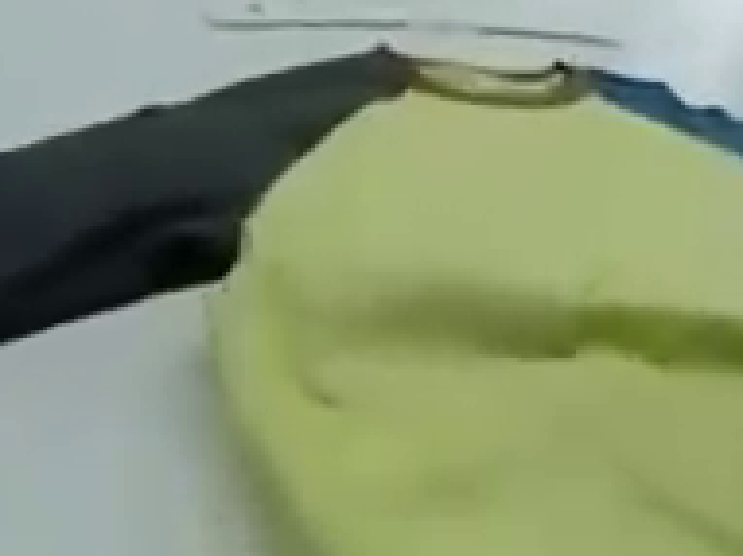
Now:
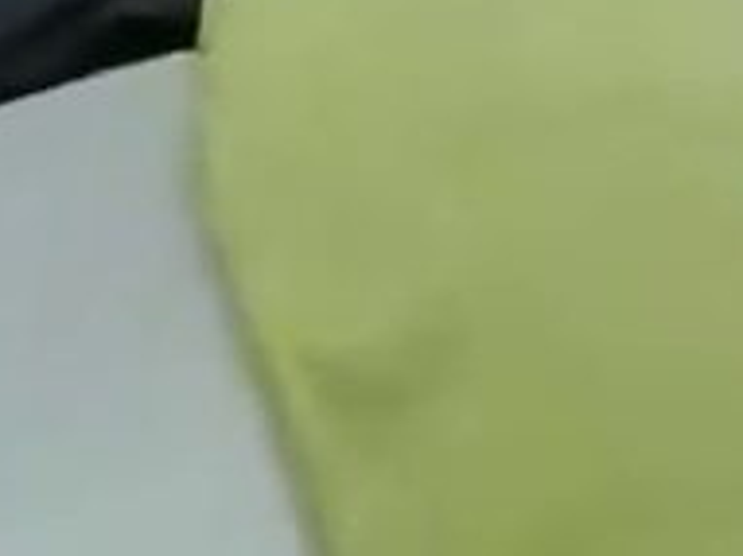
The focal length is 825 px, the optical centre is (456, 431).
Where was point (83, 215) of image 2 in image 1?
[127, 470]
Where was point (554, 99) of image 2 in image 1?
[561, 384]
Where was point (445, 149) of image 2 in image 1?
[460, 436]
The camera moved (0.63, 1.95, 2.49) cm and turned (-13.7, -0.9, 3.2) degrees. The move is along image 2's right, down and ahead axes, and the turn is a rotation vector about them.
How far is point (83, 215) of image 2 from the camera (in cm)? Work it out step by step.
Match in image 1: (127, 470)
Lens distortion: too large to triangulate
Depth ≈ 19.1 cm
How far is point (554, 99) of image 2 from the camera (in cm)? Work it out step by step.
Match in image 1: (561, 384)
Lens distortion: too large to triangulate
Depth ≈ 23.5 cm
